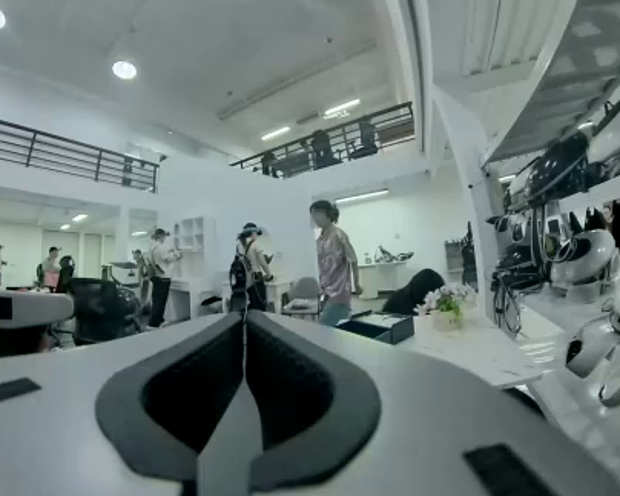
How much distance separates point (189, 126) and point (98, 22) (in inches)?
157.11

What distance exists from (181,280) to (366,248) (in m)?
3.94

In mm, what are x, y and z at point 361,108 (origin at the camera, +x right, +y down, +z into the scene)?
(1840, -4358, 6722)

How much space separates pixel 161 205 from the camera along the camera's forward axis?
4.53 m

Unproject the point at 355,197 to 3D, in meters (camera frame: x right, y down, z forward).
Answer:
(1.079, -1.153, 5.425)

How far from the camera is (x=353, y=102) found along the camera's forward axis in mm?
6467

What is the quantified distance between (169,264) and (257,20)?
5.09m

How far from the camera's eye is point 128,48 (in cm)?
271.0

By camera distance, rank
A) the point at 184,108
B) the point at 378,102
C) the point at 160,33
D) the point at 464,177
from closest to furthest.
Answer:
the point at 464,177
the point at 160,33
the point at 184,108
the point at 378,102

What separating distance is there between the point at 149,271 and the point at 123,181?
2472 millimetres

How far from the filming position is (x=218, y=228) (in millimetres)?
3732

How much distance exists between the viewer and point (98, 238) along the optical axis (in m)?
6.85

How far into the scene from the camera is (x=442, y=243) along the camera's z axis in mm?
4860

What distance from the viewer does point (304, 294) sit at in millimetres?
3091

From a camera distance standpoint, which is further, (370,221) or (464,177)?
(370,221)

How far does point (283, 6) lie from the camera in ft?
9.70

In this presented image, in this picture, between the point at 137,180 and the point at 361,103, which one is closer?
the point at 137,180

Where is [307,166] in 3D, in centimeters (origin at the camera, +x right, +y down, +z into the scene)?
(-0.7, -180.8, 502.8)

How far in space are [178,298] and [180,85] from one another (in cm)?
517.6

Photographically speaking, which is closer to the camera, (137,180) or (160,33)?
(160,33)

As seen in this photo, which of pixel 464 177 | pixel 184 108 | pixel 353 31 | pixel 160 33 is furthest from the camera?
pixel 184 108

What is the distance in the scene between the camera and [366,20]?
349.0 cm

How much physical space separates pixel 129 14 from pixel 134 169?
349.6 cm
